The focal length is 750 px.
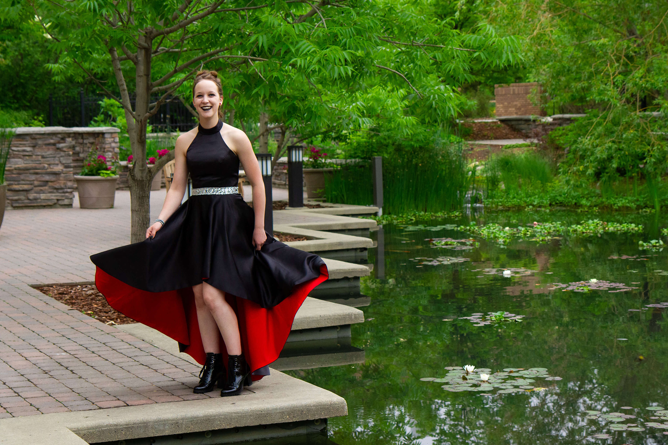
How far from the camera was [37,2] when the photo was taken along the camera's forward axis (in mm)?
6791

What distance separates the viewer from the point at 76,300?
7508 mm

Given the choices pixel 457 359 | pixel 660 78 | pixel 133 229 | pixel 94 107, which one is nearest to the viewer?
pixel 457 359

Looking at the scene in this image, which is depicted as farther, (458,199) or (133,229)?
(458,199)

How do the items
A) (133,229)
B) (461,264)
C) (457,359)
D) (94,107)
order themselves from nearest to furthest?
(457,359) → (133,229) → (461,264) → (94,107)

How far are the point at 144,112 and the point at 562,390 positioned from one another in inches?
201

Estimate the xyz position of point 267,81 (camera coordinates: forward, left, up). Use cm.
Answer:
(669, 59, 126)

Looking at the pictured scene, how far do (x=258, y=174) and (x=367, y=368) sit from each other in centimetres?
215

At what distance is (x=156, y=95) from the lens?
2560 cm

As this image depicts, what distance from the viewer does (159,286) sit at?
14.1ft

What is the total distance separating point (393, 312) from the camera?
7.72 meters

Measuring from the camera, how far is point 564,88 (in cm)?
1810

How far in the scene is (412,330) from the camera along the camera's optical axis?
22.9 feet

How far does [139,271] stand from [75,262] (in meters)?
5.77

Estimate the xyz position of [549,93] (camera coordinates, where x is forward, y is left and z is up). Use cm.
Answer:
(1859, -532, 319)

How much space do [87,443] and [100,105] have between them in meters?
24.1

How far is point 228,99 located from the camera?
9050mm

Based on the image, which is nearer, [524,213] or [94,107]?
[524,213]

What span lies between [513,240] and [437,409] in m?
8.07

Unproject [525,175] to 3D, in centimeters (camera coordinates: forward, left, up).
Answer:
(1854, -472, 117)

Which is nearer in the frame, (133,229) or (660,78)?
(133,229)

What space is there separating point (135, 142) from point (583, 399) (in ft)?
17.5

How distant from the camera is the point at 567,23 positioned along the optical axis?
17392 mm
